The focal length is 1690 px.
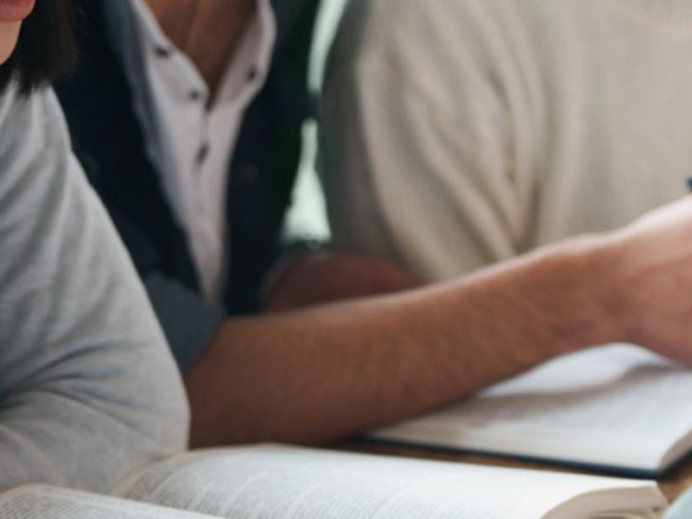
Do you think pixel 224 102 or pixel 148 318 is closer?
pixel 148 318

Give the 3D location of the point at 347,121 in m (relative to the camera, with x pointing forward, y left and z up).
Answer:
(1.80, 0.00, 0.15)

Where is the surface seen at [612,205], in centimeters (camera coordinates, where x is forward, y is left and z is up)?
(193, -30, 6)

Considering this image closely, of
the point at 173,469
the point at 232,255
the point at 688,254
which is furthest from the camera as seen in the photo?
the point at 232,255

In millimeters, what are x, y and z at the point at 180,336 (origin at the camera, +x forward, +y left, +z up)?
(1476, 143, -66)

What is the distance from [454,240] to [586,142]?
23cm

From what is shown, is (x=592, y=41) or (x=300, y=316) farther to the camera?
(x=592, y=41)

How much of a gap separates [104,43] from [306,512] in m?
0.57

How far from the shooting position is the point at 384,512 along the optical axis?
1151 millimetres

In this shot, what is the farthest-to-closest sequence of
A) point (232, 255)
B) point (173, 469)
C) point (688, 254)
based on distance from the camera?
point (232, 255) → point (688, 254) → point (173, 469)

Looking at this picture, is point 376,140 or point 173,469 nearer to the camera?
point 173,469

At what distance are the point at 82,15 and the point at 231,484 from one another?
49 centimetres

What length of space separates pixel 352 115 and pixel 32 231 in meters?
0.57

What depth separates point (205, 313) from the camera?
150cm

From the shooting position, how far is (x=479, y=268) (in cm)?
181

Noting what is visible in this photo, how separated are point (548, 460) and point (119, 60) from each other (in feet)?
1.77

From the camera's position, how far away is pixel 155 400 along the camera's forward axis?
130 cm

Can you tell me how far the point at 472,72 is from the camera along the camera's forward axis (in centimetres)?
181

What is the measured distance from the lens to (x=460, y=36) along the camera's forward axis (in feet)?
5.95

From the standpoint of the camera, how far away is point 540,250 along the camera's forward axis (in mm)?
1578

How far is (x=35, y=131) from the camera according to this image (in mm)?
1311

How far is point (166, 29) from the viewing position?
1701 millimetres

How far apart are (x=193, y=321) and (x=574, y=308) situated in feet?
1.12
